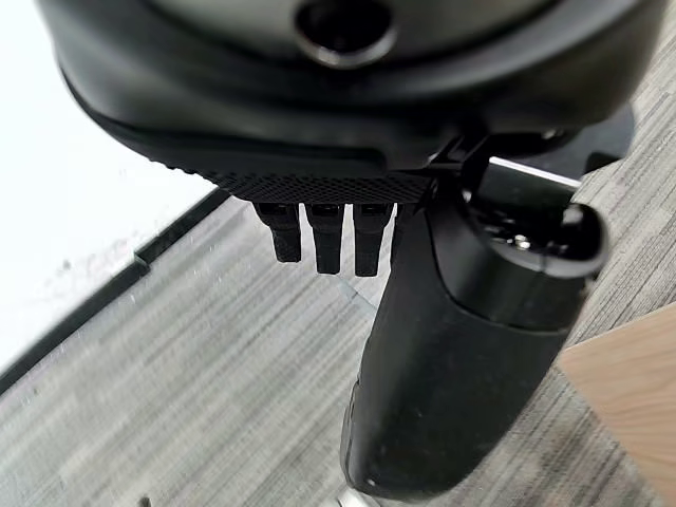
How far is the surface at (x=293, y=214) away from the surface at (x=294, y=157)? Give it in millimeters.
63 millimeters
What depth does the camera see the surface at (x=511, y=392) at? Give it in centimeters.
6.5 centimeters
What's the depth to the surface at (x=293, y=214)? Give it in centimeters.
12.3 centimeters
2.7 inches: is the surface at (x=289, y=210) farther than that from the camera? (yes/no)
Yes
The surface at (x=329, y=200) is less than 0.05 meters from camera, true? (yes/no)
No
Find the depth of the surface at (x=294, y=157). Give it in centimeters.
6.1 centimeters
